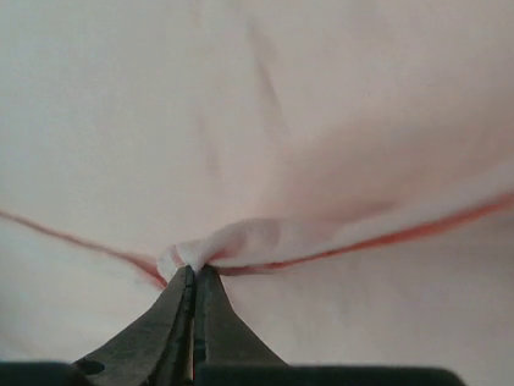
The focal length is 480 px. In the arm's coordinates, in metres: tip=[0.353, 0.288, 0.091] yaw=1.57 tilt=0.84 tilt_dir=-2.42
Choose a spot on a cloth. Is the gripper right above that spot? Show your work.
Cloth: pixel (84, 101)
Spot straight below the gripper: (305, 225)
Error right in the image ≈ -0.137 m
Error up in the image ≈ 0.049 m
Image right, in the arm's axes = (cos(yaw), sin(yaw)) = (cos(1.57), sin(1.57)) = (0.001, 1.000)
Image up, in the arm's axes = (-sin(yaw), cos(yaw)) = (-1.000, 0.001)
Move = error right × image right + error up × image up = -0.137 × (0.001, 1.000) + 0.049 × (-1.000, 0.001) = (-0.049, -0.137) m
Goal = tip + move = (0.353, 0.288) + (-0.049, -0.137) = (0.304, 0.151) m
Distance to move = √((-0.049)² + (-0.137)²) = 0.145 m
Lined up (within 0.02 m)? 0.145 ≥ 0.02, so no
